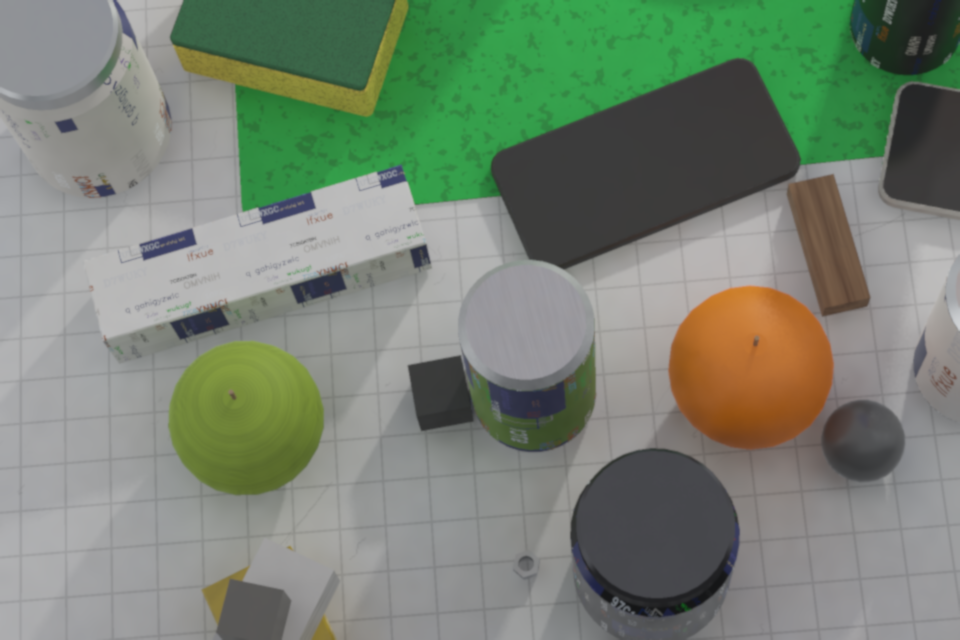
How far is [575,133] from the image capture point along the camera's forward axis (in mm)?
1155

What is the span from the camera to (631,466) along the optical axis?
0.99 m

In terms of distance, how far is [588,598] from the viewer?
103.2 centimetres

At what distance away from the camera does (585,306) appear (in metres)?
1.00

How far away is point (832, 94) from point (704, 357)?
0.20 metres

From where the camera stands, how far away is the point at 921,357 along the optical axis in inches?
42.49

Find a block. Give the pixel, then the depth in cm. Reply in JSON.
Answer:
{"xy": [440, 393], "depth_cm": 109.2}

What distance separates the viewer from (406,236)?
1.11m

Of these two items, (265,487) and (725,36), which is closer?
(265,487)

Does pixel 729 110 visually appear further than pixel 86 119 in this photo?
Yes

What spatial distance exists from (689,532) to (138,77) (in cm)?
37.5

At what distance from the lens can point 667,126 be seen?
1.15 meters

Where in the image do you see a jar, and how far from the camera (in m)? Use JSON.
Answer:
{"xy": [653, 545], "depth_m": 0.982}

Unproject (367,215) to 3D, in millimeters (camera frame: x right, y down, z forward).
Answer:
(-60, -55, 1112)

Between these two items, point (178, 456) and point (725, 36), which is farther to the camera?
point (725, 36)

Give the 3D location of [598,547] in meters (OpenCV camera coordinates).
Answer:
(0.056, 0.107, 0.983)

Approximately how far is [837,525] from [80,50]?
0.46 meters

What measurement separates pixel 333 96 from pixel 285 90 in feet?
0.10

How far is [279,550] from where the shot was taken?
3.420ft
